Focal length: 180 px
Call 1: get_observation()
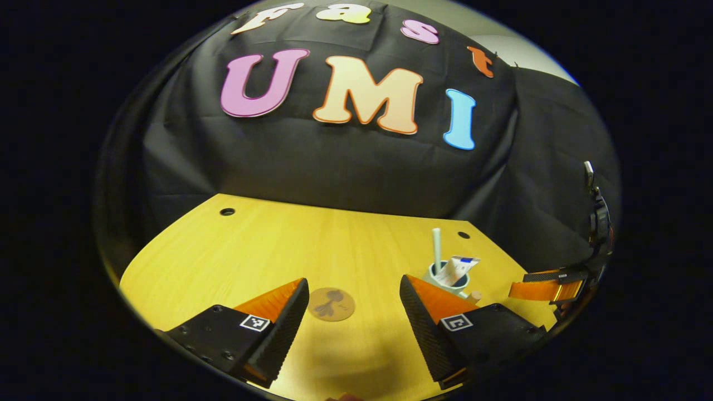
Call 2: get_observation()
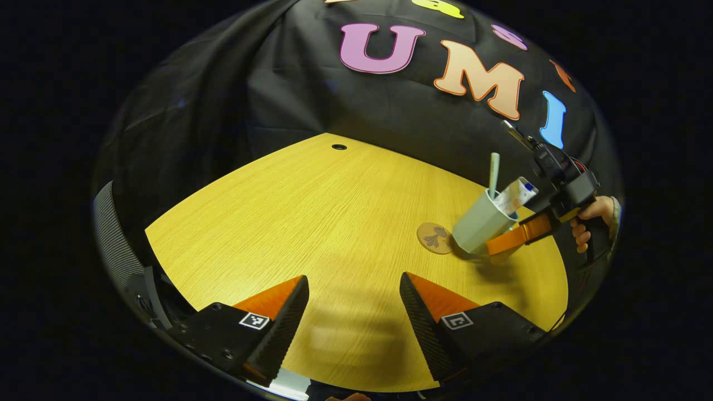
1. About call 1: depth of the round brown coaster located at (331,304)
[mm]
roughly 242 millimetres
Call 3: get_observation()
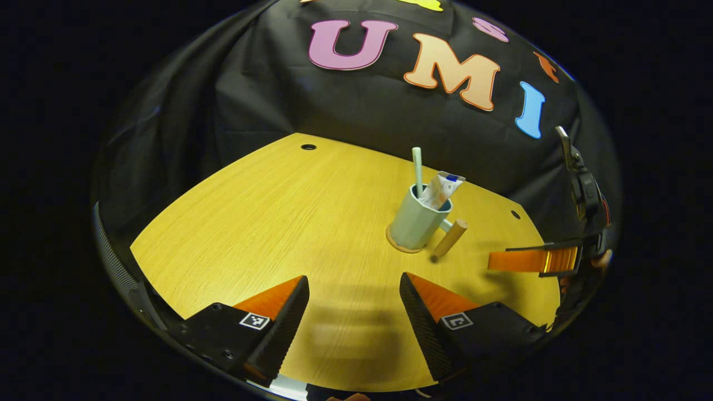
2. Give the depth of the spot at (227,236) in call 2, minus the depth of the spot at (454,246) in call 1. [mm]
-293 millimetres
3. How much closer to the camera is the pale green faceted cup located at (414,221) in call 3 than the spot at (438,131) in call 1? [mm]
295 millimetres
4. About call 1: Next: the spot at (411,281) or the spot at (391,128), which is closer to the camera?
the spot at (411,281)
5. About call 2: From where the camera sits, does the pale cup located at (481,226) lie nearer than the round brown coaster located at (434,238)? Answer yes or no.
yes
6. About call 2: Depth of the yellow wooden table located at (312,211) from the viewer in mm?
roughly 298 millimetres
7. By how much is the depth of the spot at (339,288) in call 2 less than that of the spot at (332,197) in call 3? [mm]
169 millimetres
